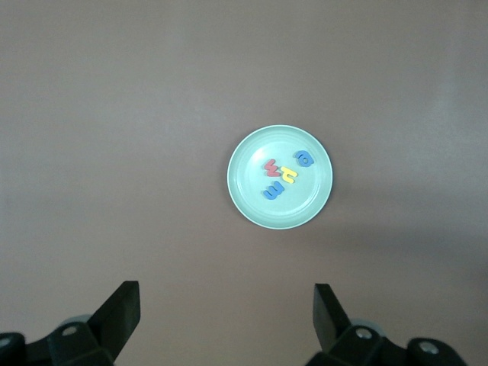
[request] What is the depth value of the pale mint-green plate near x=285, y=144? Use cm. Reply in plain English.
[reply] Roughly 57.5 cm from the viewpoint.
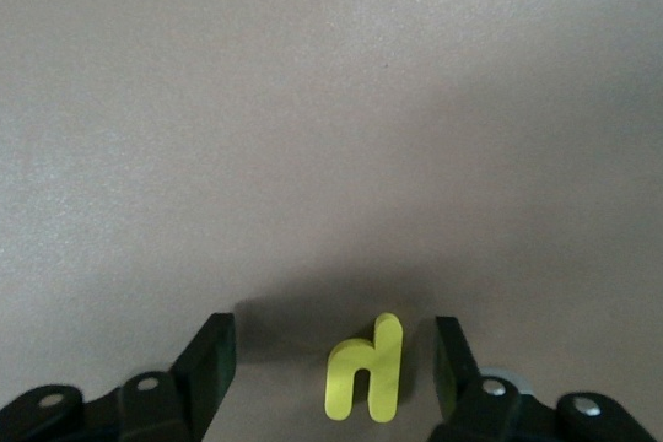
[request] What is the depth value of the yellow letter? Use cm. Reply in plain English.
[reply] Roughly 14.8 cm from the viewpoint.
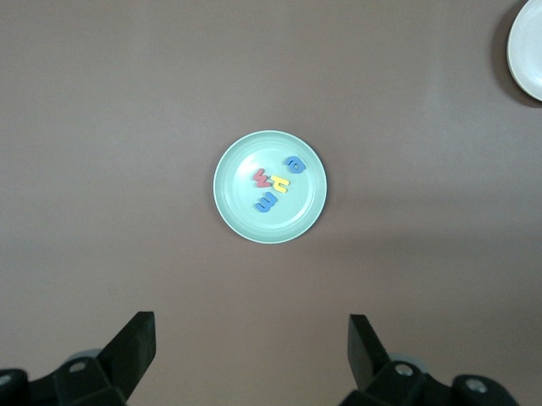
[request] What is the depth value of the pale mint-green plate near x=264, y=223? Use cm. Reply in plain English.
[reply] Roughly 60.4 cm from the viewpoint.
